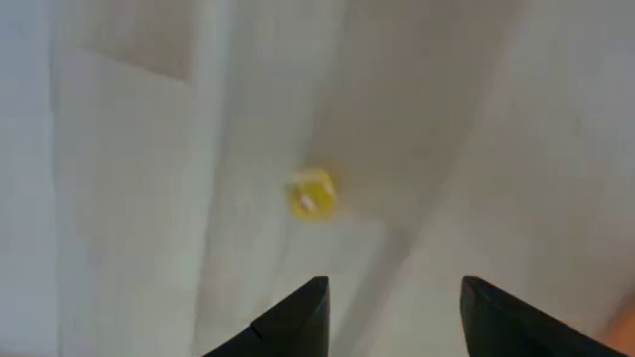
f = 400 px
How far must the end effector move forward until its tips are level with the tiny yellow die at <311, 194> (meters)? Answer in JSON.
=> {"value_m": 0.050}
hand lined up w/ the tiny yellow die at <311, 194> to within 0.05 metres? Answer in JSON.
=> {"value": true}
